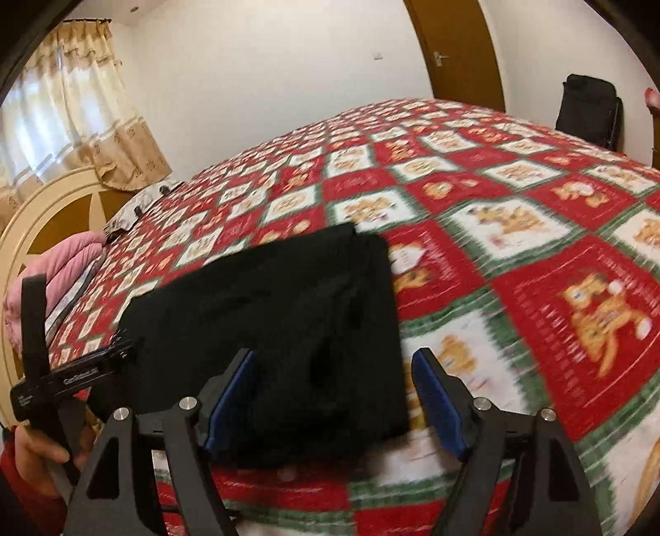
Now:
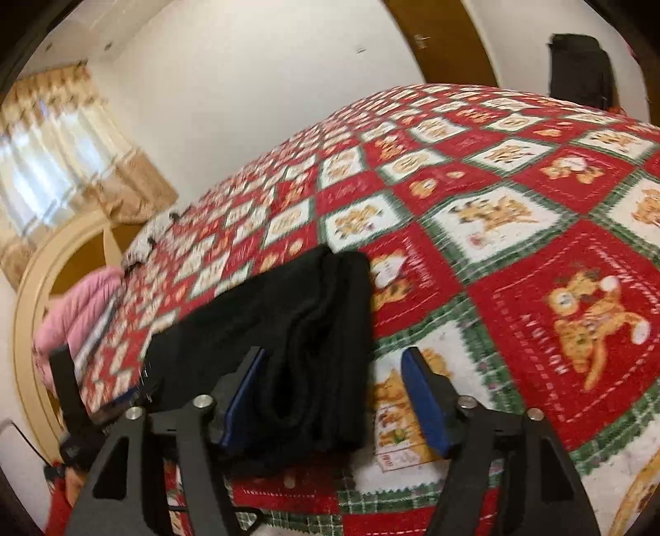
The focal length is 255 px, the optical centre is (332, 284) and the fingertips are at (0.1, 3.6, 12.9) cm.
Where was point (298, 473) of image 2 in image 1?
[299, 466]
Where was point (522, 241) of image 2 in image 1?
[537, 247]
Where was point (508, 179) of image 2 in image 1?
[521, 194]
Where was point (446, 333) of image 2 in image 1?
[470, 322]
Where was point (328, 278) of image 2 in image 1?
[357, 256]
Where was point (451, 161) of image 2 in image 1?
[465, 171]
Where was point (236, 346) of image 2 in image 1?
[232, 319]
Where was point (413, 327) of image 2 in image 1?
[435, 314]
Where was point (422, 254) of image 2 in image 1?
[442, 249]
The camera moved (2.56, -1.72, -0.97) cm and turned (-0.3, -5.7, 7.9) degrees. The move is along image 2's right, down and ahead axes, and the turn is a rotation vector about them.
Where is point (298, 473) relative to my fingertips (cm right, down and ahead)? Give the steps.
Match in image 1: (299, 466)
Lens distortion: too large to triangulate
Depth ≈ 11.4 cm
Right of the camera ≈ -2.0 cm
Down from the camera ≈ 10.8 cm
Offset = (right, down, depth) − fingertips = (-2.0, 10.8, 11.4) − (0.1, 3.6, 12.9) = (-2.1, 7.2, -1.5) cm
Between the fingers? no
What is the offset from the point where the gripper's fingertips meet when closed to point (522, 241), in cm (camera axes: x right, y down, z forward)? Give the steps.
Match in image 1: (537, 247)
Lens distortion: too large to triangulate
Depth ≈ 11.8 cm
Right of the camera ≈ 11.2 cm
Down from the camera ≈ -2.5 cm
Offset = (right, down, depth) − fingertips = (11.2, -2.5, 11.8) − (0.1, 3.6, 12.9) = (11.1, -6.1, -1.1) cm
Between the fingers? no
